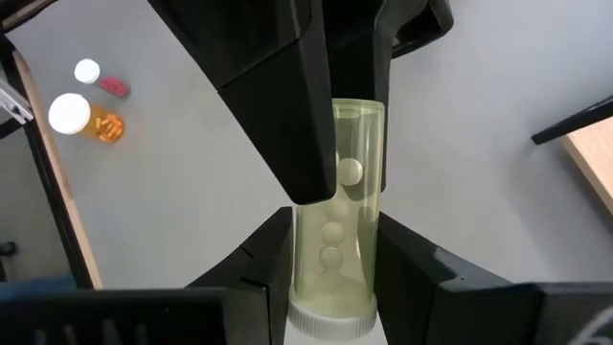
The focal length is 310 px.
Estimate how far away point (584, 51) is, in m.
0.324
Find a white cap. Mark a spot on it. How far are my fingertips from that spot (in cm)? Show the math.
Where the fingertips would meet: at (334, 223), depth ≈ 10.9 cm
White cap: at (69, 109), depth ≈ 33.9 cm
Forward = object depth - fingertip depth = 33.9 - 10.9 = 23.0 cm
Right of the fingertips ≈ -27.0 cm
Down from the fingertips ≈ -8.5 cm
Total distance = √(forward² + right² + down²) = √(23.0² + (-27.0)² + (-8.5)²) = 36.5 cm
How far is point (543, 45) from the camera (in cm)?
33.1
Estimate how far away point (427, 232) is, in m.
0.325
